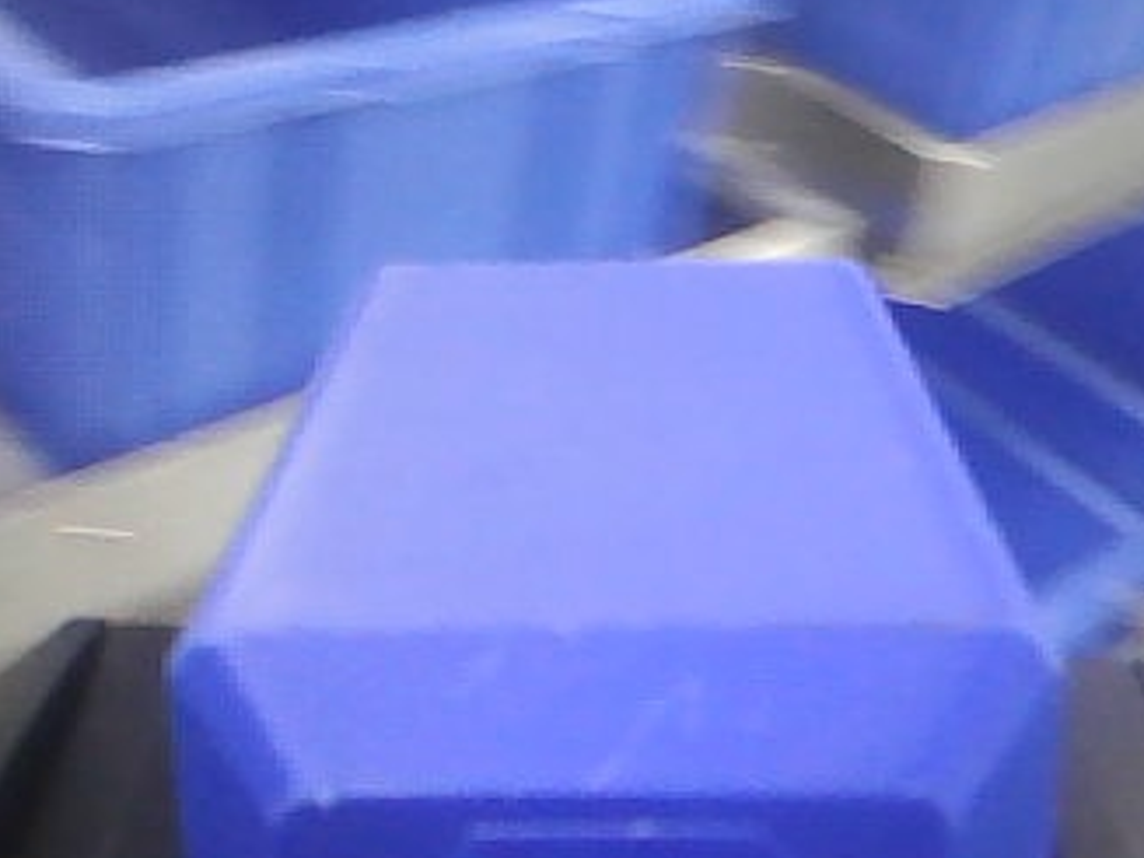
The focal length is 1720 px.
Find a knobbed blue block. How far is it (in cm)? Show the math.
Location: (610, 537)
Opposite edges: (176, 780), (1054, 780)
Span in the image = 1054 − 176 = 878 px
Physical span ≈ 4.4 cm
Distance = focal length × physical span ÷ span in the image = 1720 × 4.4 ÷ 878 = 8.6 cm
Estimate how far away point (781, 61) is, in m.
1.019
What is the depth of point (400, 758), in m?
0.082
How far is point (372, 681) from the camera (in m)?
0.085
